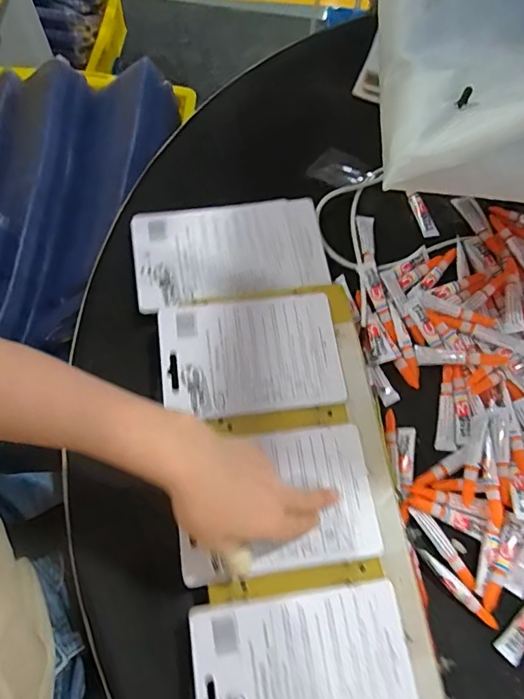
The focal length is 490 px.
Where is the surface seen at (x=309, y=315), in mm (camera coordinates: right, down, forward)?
(46, -33, 472)

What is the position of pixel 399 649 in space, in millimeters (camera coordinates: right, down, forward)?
(107, 233, 376)

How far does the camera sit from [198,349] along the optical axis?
45.3 cm

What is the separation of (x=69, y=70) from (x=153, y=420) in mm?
599

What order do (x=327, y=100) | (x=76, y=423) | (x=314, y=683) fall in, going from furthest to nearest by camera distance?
(x=327, y=100) > (x=314, y=683) > (x=76, y=423)

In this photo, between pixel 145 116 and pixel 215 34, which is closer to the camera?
pixel 145 116

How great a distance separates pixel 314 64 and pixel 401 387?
43.8cm

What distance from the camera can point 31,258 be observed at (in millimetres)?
610

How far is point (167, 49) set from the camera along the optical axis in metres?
1.67

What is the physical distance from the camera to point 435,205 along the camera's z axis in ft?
1.88

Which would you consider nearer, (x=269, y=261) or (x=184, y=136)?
(x=269, y=261)

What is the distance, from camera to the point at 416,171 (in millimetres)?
373

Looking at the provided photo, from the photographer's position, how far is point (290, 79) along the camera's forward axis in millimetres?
634

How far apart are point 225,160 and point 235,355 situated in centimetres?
29.5

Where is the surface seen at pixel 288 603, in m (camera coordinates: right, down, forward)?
(0.021, 0.202, 0.384)

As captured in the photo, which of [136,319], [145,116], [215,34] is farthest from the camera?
[215,34]

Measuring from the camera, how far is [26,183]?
0.63 meters

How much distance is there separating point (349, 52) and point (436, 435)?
0.49 meters

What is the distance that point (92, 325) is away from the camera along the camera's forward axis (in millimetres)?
489

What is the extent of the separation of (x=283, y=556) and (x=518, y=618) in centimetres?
21.7

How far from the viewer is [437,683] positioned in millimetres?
372

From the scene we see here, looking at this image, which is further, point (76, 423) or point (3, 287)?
point (3, 287)

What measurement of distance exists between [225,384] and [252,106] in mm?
382
